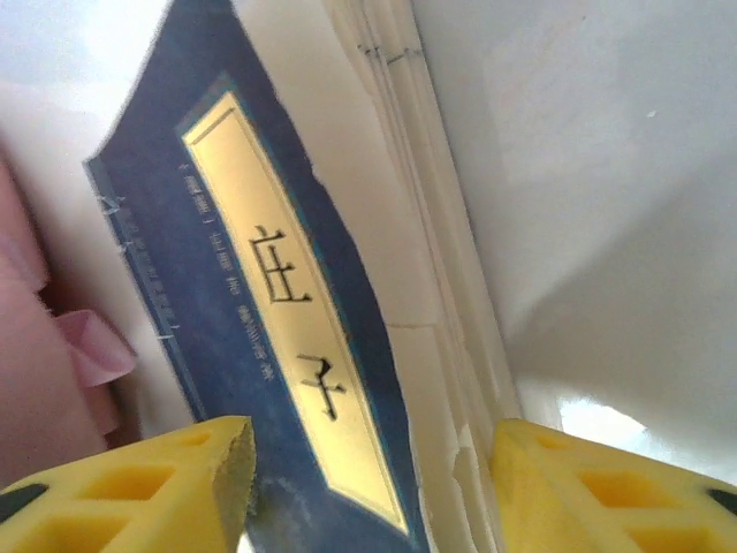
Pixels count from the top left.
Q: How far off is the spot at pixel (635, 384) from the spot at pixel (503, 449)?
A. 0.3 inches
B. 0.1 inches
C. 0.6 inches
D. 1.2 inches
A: D. 1.2 inches
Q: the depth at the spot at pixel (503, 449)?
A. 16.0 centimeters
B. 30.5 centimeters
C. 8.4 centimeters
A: C. 8.4 centimeters
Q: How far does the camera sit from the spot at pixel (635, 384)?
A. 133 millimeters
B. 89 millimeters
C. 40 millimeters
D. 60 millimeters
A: B. 89 millimeters
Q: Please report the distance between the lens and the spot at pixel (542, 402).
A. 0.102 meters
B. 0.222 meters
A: A. 0.102 meters
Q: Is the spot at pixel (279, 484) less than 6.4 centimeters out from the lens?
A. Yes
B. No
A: B. No
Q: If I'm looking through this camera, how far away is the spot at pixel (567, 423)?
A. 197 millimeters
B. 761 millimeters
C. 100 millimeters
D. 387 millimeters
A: C. 100 millimeters
